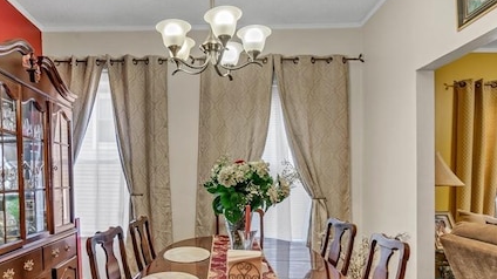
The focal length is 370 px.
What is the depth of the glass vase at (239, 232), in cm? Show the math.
Endpoints: (226, 231), (257, 231)
Physical span ≈ 18.3 cm
Apparent span = 257 − 226 = 31 px
Distance = focal length × physical span ÷ apparent span = 370 × 18.3 ÷ 31 = 218.4 cm
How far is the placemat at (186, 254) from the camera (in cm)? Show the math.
Endpoints: (162, 254), (210, 254)
Physical span ≈ 29.8 cm
Apparent span = 210 − 162 = 48 px
Distance = focal length × physical span ÷ apparent span = 370 × 29.8 ÷ 48 = 229.7 cm
